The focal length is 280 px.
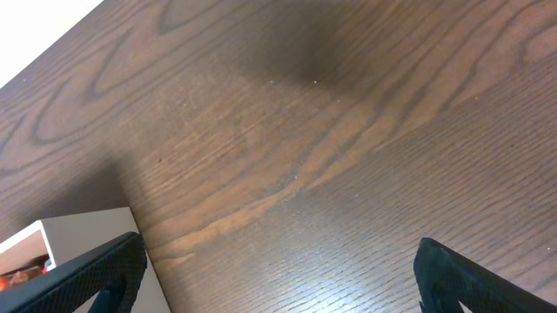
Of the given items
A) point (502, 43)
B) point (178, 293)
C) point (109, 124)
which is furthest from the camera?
point (109, 124)

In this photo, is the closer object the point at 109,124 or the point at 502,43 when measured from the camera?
the point at 502,43

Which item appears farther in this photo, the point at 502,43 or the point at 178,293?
the point at 178,293

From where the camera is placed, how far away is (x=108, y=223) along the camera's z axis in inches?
11.67

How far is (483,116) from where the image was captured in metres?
0.244

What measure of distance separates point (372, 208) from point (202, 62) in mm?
242

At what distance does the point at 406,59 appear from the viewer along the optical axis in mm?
264

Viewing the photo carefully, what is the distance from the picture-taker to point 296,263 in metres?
0.278

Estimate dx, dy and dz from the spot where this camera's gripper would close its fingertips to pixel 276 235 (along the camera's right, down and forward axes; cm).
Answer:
(0.1, 4.6, 19.0)

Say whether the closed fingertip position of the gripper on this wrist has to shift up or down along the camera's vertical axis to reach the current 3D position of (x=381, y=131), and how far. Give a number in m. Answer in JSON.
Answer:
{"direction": "up", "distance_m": 0.057}

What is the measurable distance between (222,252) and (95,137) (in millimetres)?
222

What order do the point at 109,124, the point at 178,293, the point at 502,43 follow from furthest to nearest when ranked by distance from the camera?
the point at 109,124, the point at 178,293, the point at 502,43

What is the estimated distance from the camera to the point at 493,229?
0.235m

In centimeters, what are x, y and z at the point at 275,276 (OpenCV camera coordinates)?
(0.0, 12.1, 28.2)

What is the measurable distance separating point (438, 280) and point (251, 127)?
0.241 meters

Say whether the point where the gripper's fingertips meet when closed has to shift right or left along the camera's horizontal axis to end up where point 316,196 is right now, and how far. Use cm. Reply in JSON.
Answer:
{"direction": "right", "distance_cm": 4.0}

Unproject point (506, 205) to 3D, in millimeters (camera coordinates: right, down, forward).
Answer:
(193, 42, 234)

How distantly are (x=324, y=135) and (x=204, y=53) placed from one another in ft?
0.549

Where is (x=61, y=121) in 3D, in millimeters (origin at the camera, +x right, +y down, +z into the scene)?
(-288, -46, 375)

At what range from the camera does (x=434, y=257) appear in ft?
0.272

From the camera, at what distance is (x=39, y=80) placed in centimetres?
39.2

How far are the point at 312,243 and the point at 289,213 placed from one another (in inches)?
1.43

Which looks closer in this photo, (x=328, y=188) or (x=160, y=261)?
(x=328, y=188)

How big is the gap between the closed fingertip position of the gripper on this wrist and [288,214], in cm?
19.0

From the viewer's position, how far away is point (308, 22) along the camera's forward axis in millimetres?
293

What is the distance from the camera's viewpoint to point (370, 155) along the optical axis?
0.267 metres

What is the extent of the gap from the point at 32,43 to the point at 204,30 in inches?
10.12
